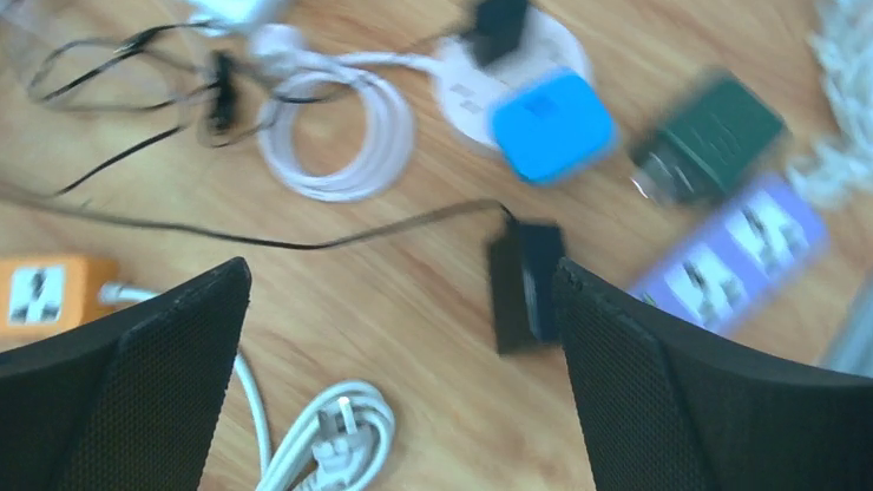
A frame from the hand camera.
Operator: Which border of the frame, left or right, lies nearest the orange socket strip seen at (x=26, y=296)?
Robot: left
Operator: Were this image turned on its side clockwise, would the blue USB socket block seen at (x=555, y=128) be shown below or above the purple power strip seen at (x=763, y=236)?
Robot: above
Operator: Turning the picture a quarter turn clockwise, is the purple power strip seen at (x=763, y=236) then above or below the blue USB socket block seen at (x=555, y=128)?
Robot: below
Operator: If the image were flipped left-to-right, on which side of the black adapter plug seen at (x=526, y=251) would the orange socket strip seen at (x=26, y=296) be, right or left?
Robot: right
